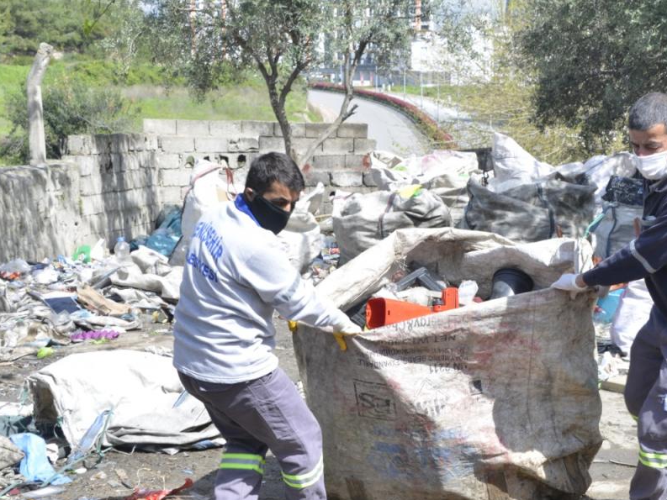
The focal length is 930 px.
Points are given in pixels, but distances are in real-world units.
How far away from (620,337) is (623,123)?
29.2ft

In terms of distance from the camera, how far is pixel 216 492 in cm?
317

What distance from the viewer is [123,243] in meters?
11.7

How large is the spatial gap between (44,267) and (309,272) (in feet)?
9.19

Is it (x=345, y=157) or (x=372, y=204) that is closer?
(x=372, y=204)

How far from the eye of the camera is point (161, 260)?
10.2 m

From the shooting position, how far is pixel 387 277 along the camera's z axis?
413 centimetres

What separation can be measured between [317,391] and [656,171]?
1.48 m

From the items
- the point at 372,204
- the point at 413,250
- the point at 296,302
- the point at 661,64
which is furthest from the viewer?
the point at 661,64

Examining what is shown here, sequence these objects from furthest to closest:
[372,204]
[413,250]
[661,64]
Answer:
[661,64] → [372,204] → [413,250]

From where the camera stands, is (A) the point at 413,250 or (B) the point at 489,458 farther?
(A) the point at 413,250

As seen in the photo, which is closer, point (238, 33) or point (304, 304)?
point (304, 304)

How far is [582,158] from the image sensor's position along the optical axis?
1722 centimetres

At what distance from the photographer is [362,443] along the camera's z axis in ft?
11.2

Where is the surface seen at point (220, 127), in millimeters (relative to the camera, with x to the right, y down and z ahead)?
(-1778, -1951, 14875)

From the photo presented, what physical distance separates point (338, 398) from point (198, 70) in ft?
35.7

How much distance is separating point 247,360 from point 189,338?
0.73 ft

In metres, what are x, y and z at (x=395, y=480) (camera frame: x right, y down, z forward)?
(0.23, 0.84, 3.38)

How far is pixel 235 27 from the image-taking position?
12.7 metres

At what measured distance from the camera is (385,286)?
4.08 meters

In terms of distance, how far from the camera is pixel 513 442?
3.34m

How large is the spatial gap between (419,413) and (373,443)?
24 centimetres

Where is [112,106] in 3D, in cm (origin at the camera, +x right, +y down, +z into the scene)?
(-607, -397, 2611)
